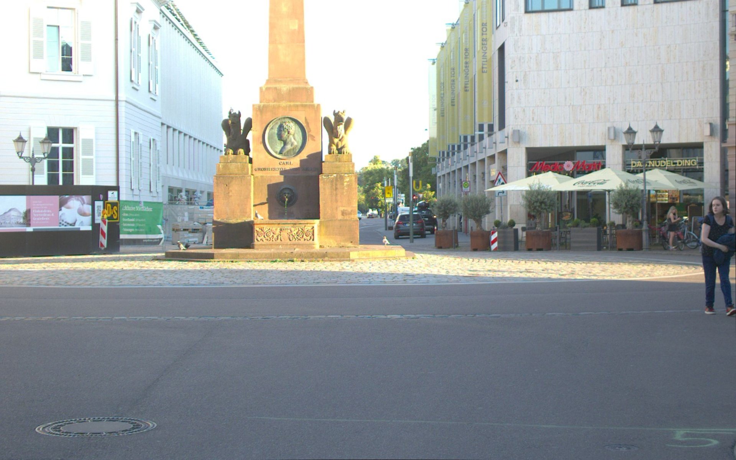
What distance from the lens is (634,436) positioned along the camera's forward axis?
8.64 m

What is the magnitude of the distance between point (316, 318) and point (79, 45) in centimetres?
4356

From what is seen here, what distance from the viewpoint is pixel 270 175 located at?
3311 cm

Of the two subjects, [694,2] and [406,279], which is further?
[694,2]

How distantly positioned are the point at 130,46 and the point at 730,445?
53.4 metres

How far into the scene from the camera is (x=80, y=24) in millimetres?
58359

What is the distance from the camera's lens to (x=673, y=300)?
20.8 m

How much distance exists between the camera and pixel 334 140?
1321 inches

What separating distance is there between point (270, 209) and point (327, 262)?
3.49m

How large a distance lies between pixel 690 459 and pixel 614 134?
5090 cm

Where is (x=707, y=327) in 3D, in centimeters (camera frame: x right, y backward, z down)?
(430, -1651, 127)

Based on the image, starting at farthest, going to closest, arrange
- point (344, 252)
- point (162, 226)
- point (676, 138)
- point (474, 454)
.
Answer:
1. point (676, 138)
2. point (162, 226)
3. point (344, 252)
4. point (474, 454)

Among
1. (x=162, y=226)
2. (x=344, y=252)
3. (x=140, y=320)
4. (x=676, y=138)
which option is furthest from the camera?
(x=676, y=138)

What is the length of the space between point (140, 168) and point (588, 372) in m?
49.6

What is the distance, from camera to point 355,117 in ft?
110

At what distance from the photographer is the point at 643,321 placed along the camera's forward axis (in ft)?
56.4

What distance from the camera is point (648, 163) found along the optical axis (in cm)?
5708

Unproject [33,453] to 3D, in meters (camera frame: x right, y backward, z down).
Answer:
(-1.99, -7.88, 1.36)

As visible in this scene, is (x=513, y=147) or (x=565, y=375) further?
(x=513, y=147)

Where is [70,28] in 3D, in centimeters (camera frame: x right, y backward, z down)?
(-1308, -5823, -868)

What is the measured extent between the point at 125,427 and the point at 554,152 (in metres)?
58.8

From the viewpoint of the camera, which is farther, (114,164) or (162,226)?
(114,164)

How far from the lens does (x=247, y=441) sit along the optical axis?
834 cm
